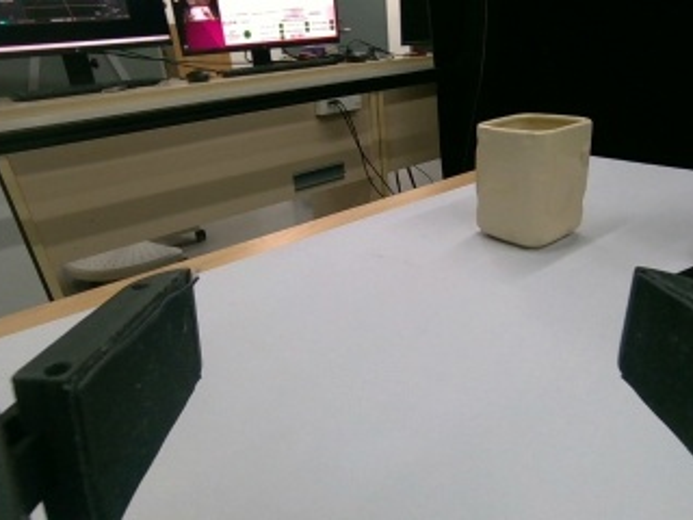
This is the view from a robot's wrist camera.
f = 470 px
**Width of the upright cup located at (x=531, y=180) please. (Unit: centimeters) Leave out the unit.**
9.6

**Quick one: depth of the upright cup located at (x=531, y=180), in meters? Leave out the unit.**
0.402

